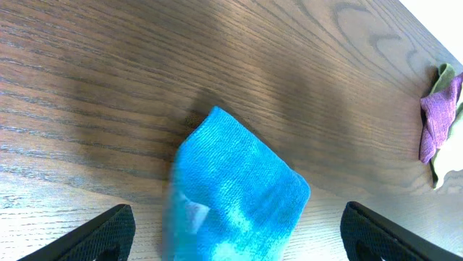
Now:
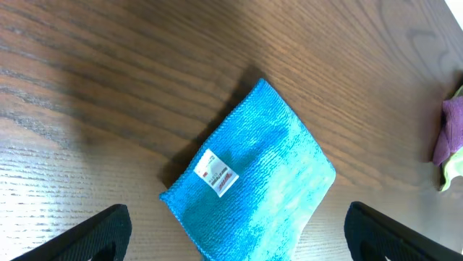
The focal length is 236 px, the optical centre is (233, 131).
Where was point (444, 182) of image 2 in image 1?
[437, 179]
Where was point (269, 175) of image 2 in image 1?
[229, 204]
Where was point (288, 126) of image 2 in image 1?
[244, 151]
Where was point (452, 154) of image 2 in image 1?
[438, 150]
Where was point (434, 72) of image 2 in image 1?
[405, 72]
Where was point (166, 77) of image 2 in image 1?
[114, 119]
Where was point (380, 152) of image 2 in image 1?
[362, 159]
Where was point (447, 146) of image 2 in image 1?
[432, 142]
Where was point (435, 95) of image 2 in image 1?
[411, 94]
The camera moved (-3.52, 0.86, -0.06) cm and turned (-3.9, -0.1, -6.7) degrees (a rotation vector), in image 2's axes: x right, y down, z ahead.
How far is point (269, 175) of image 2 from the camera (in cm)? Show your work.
Same point in image 1: (229, 204)
Lens distortion: small
With the camera's turn undone = (229, 204) rotated by (3.9, 0.1, 6.7) degrees = (222, 186)
Disparity in x = 222 - 269 = -47 px
Pixels from centre = 222 - 233 = -11 px
Depth = (focal length * move right - pixels from centre * move ahead) / disparity = (236 * (-3.52) - (-11) * (-0.06)) / (-47) = (-830.72 - 0.66) / (-47) = -831.38 / (-47) = 17.7 cm
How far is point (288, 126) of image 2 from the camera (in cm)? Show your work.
Same point in image 1: (244, 151)
Lens distortion: small
With the camera's turn undone = (244, 151) rotated by (3.9, 0.1, 6.7) degrees = (243, 136)
Disparity in x = 243 - 288 = -45 px
Pixels from centre = 243 - 233 = 10 px
Depth = (focal length * move right - pixels from centre * move ahead) / disparity = (236 * (-3.52) - 10 * (-0.06)) / (-45) = (-830.72 - (-0.6)) / (-45) = -830.12 / (-45) = 18.4 cm
